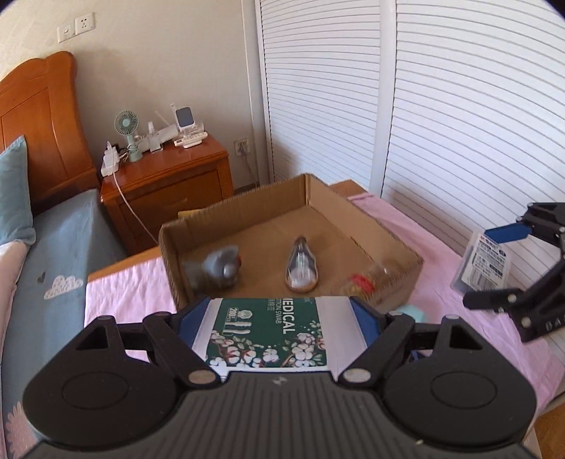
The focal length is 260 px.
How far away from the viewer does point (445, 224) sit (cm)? Roughly 55.3 cm.
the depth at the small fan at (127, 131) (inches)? The camera is 32.6 in from the small fan at (127, 131).
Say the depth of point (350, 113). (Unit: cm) Close to 73.4 cm.
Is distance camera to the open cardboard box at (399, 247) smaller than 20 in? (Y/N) Y
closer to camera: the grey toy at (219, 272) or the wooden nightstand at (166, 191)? It's the grey toy.
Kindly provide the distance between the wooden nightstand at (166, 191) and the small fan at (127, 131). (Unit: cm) Looks like 31.5 cm.
